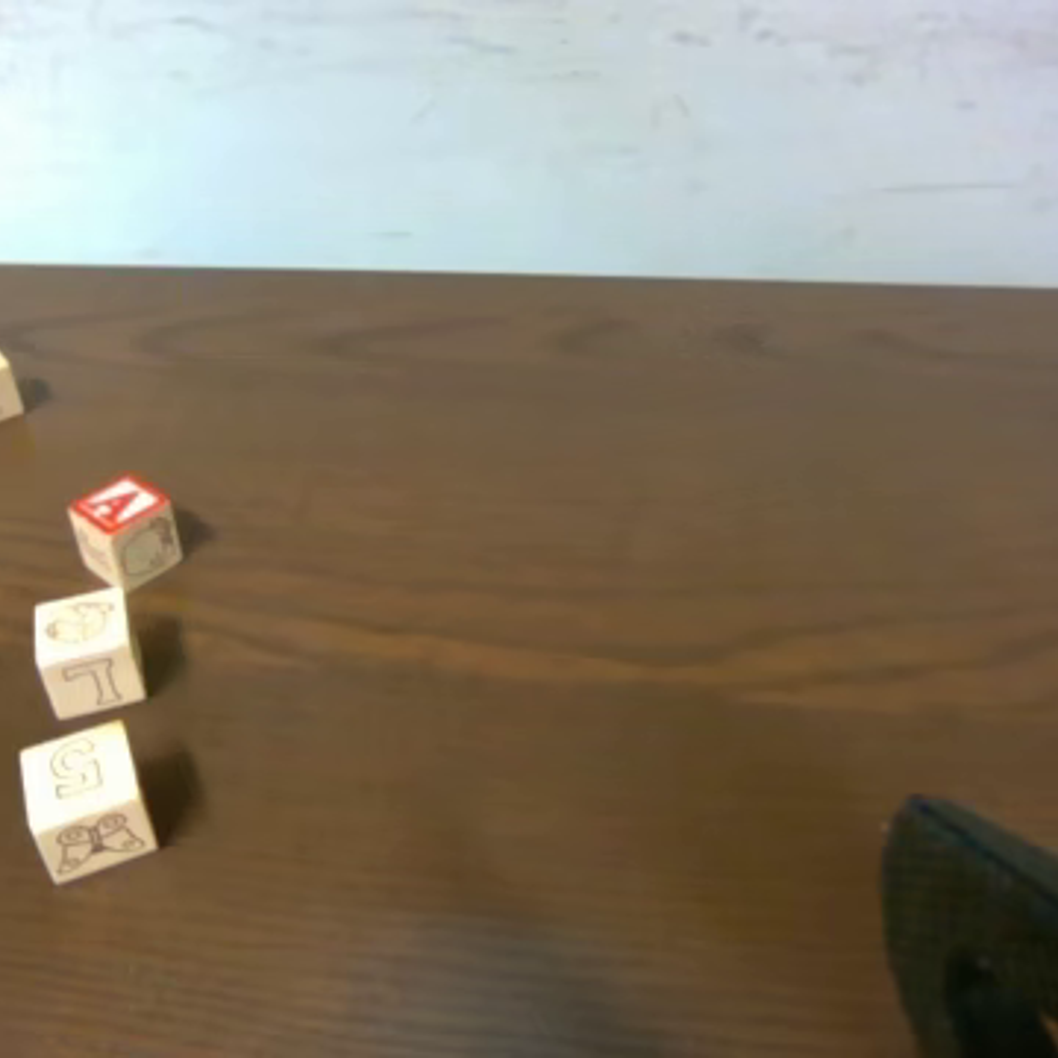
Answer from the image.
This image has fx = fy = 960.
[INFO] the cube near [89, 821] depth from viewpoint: 26.3 centimeters.
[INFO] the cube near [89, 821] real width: 3.0 centimeters.
